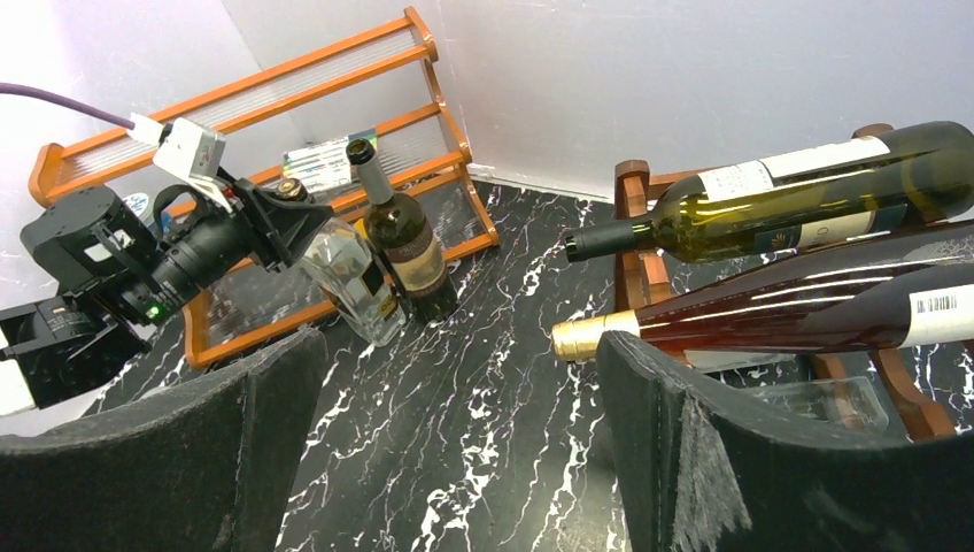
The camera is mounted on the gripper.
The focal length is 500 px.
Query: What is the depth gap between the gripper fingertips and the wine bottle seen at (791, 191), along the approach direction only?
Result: 19.6 centimeters.
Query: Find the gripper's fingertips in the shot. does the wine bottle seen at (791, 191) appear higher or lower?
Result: Higher.
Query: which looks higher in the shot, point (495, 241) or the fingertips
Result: Point (495, 241).
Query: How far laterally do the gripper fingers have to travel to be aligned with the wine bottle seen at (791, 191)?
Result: Right 23.2 centimeters.
